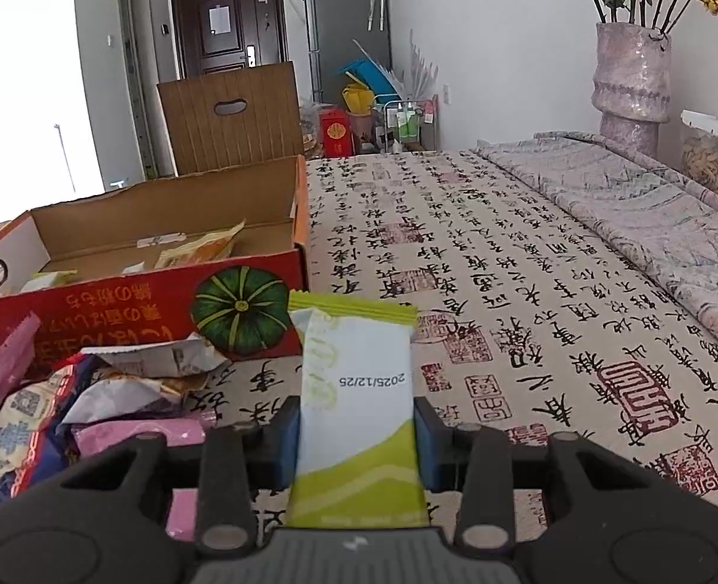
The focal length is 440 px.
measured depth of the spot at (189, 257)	37.9 centimeters
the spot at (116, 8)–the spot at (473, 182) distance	338.7 centimeters
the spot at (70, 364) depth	20.6 centimeters
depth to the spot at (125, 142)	282.9 centimeters
